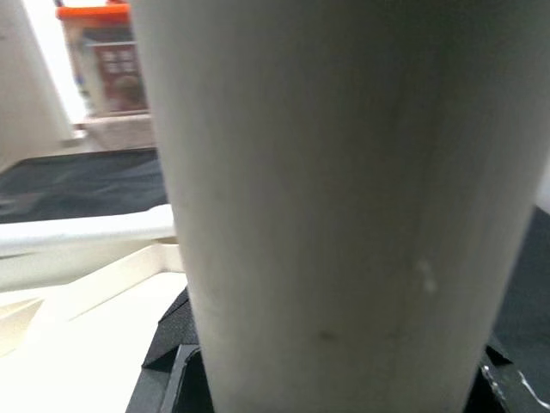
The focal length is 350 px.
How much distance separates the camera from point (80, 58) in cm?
85.9

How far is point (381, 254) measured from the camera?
4.7 centimetres

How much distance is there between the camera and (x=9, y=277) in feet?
0.86

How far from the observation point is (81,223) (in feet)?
0.92

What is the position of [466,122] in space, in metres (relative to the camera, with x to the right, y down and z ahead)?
(0.023, -0.009, 0.041)

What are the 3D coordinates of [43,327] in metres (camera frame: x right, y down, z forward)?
(-0.165, 0.089, 0.243)

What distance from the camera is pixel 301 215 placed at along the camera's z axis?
4.5cm

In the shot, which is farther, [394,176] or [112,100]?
[112,100]

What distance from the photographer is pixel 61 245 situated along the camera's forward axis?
27.1 cm

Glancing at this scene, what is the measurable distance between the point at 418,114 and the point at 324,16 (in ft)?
0.05

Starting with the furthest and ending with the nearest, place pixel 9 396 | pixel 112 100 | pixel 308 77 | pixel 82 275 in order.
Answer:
pixel 112 100
pixel 82 275
pixel 9 396
pixel 308 77

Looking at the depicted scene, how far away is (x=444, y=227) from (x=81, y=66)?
1026mm

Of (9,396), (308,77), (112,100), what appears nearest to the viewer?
(308,77)

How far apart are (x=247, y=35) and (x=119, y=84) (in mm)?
982

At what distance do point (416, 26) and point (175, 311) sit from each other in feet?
0.22

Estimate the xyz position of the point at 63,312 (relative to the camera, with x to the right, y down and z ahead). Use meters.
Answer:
(-0.155, 0.081, 0.250)

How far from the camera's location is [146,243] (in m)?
0.29

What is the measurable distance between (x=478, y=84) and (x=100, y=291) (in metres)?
0.29

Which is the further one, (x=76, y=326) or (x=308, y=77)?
(x=76, y=326)

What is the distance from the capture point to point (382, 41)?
37 millimetres

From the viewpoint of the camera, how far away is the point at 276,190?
0.04m

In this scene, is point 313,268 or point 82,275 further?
point 82,275
